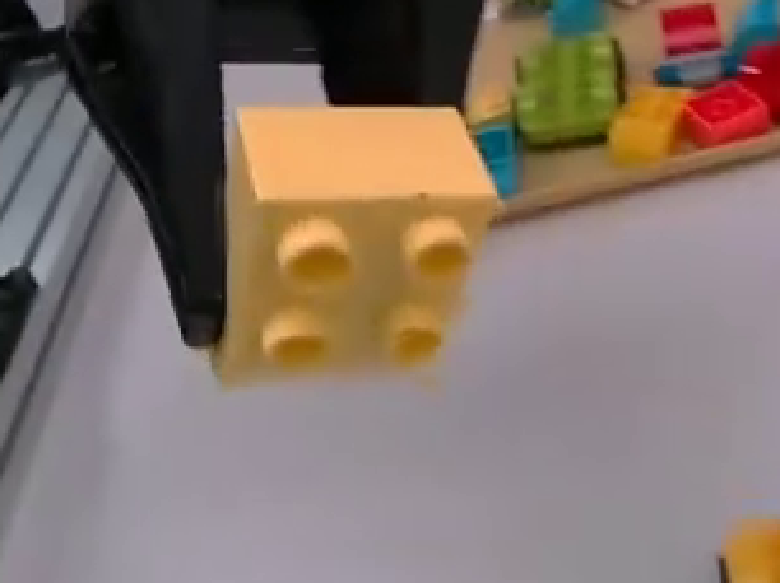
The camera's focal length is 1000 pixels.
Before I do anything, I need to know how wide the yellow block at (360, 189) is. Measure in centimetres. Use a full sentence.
The width of the yellow block at (360, 189) is 3.2 centimetres.
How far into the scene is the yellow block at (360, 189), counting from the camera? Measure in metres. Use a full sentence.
The yellow block at (360, 189) lies at roughly 0.123 metres from the camera.
